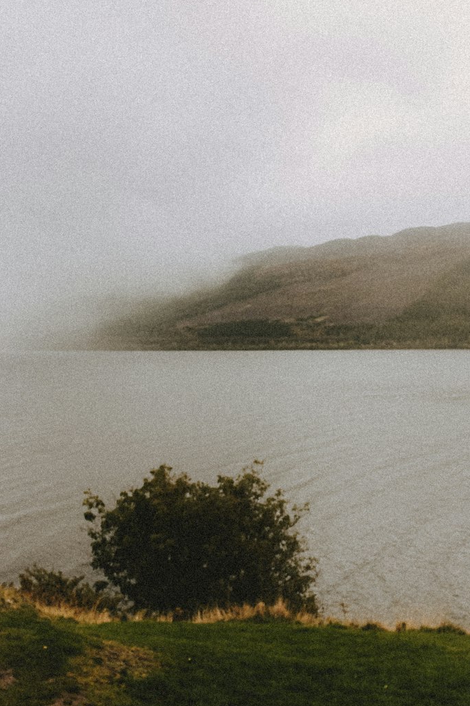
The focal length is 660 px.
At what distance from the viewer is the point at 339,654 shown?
1199 centimetres

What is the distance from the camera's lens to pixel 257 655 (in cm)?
1158

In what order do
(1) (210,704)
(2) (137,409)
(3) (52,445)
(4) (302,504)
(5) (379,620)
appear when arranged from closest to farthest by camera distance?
1. (1) (210,704)
2. (5) (379,620)
3. (4) (302,504)
4. (3) (52,445)
5. (2) (137,409)

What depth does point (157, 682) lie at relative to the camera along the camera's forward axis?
1005 cm

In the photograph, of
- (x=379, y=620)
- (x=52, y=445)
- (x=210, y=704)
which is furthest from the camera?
(x=52, y=445)

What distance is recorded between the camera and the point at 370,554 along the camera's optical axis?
24.8 metres

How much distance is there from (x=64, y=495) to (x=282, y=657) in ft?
80.0

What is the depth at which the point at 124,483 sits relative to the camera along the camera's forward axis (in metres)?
36.4

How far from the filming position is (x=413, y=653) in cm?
1206

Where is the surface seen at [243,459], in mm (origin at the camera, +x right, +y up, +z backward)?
(623, -6878, -42334)

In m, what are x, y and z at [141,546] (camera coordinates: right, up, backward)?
(-2.65, -5.60, -19.40)

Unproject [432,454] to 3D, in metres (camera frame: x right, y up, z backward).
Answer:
(13.43, -6.96, -44.30)

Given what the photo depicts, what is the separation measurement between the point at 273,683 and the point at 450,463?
33752 millimetres

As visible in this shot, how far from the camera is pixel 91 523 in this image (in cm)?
2974

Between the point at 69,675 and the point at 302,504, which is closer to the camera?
the point at 69,675

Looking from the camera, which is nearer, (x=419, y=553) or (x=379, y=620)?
(x=379, y=620)

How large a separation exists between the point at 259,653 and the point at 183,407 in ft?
209

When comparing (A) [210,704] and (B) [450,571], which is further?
(B) [450,571]

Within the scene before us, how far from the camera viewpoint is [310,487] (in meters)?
35.5

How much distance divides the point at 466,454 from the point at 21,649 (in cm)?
3878

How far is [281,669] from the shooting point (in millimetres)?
10999

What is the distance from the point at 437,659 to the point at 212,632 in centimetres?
441

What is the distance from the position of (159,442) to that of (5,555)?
25664 millimetres
